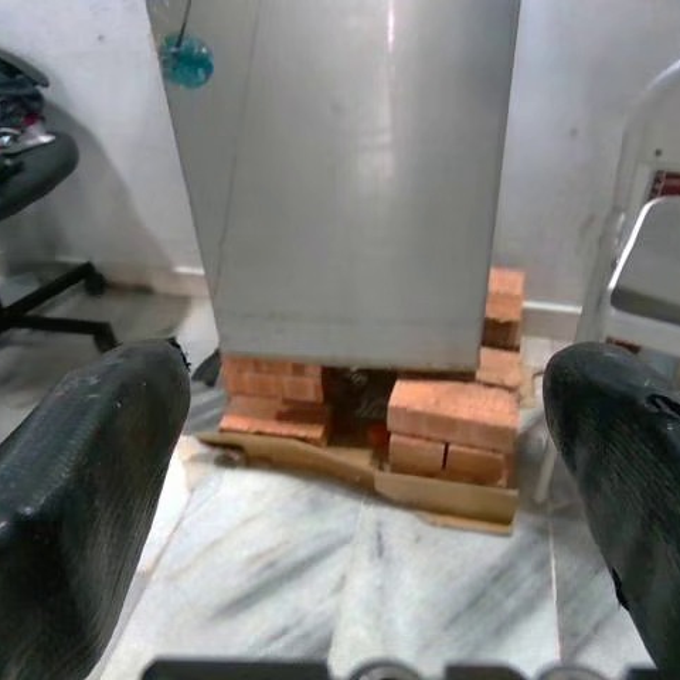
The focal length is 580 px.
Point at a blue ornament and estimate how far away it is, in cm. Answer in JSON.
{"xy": [187, 64], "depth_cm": 74.2}
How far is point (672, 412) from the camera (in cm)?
7.2
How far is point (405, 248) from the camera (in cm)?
84.6
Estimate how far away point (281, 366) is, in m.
1.098
